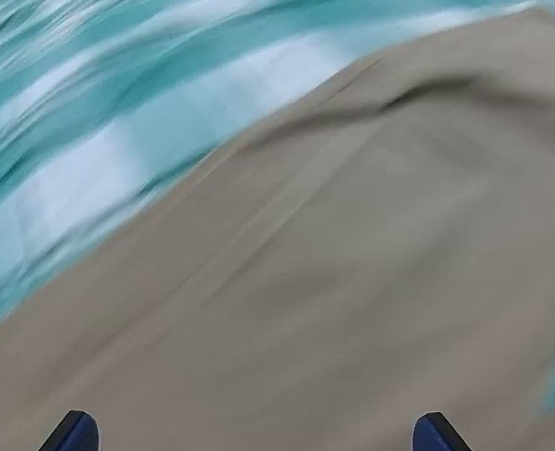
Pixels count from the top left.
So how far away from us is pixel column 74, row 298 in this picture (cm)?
Approx. 18.9 cm.

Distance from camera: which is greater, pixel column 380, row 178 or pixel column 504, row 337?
Pixel column 380, row 178.

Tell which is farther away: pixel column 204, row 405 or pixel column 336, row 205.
Pixel column 336, row 205.

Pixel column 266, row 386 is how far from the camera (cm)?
Approx. 15.8 cm.

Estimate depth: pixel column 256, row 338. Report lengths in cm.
Approx. 17.0 cm.

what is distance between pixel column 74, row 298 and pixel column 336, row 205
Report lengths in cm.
Approx. 14.8 cm.

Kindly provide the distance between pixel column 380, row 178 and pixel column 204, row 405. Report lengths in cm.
Approx. 14.8 cm.

